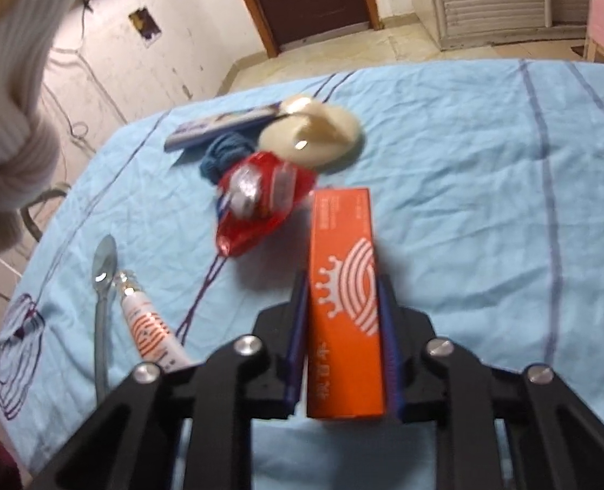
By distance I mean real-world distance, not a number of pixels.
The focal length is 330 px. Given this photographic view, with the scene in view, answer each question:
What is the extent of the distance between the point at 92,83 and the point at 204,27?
1260 mm

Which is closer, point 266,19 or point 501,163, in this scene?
point 501,163

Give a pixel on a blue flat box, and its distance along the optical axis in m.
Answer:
(223,125), 0.242 m

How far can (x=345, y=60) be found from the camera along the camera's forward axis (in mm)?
1876

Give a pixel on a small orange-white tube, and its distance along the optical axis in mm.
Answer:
[147,325], 157 mm

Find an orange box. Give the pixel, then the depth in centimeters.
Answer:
(345, 292), 11.4 centimeters

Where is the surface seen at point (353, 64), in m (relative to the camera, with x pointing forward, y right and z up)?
(1.806, 0.297, 1.097)

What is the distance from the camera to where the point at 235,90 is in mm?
2171

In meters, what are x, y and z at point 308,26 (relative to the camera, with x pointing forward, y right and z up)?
(2.120, 0.010, 1.627)

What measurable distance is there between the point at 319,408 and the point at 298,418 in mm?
29

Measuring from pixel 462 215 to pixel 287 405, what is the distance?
4.70 inches

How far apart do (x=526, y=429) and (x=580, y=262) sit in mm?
94

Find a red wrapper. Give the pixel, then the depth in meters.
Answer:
(261, 200), 0.160 meters

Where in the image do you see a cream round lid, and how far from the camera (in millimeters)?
[315,133], 197 millimeters

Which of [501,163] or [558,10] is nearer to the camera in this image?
[501,163]

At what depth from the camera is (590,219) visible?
11.4 centimetres

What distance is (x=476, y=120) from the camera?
0.571ft

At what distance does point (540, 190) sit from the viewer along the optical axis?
0.134m

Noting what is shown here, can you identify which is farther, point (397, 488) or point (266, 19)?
point (266, 19)

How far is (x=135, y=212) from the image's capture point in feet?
0.827

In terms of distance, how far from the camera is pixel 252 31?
7.049 feet

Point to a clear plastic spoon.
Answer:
(102, 287)

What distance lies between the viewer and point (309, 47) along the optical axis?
7.188 feet
